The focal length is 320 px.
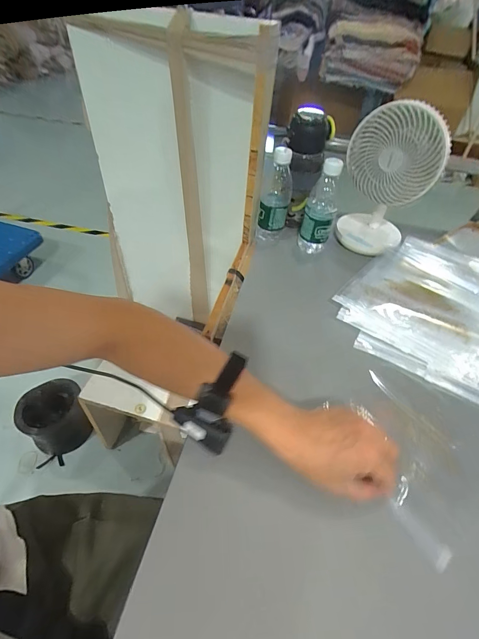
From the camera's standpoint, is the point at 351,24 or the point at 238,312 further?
the point at 351,24

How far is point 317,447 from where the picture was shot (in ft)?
1.082

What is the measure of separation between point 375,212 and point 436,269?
19.3cm

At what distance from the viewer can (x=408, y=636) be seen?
1.036ft

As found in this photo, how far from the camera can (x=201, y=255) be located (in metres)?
0.858

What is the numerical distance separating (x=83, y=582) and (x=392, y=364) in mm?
508

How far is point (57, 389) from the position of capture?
101.5cm

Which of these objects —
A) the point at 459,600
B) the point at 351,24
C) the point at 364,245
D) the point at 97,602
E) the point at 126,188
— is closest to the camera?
the point at 459,600

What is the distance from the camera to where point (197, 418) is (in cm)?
36.8

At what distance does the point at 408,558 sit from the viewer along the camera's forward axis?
0.341 m

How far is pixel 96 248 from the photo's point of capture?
69.64 inches

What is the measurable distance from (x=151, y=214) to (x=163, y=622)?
0.885 metres

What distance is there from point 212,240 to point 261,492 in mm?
602

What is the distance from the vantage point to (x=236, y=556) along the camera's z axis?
1.204 feet

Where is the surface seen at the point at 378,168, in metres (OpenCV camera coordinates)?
(0.247, -0.269, 0.580)

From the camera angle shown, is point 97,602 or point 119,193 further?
point 119,193

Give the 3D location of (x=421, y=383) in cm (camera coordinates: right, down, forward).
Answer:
(26.7, 9.4, 47.5)

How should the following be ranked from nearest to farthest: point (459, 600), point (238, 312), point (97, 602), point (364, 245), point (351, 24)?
1. point (459, 600)
2. point (97, 602)
3. point (238, 312)
4. point (364, 245)
5. point (351, 24)

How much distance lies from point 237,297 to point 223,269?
0.898 ft

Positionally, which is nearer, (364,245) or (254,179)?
(254,179)

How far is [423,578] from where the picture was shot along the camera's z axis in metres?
0.332

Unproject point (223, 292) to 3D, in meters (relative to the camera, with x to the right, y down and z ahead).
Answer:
(-0.029, -0.048, 0.578)

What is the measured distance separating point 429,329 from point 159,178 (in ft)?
2.284
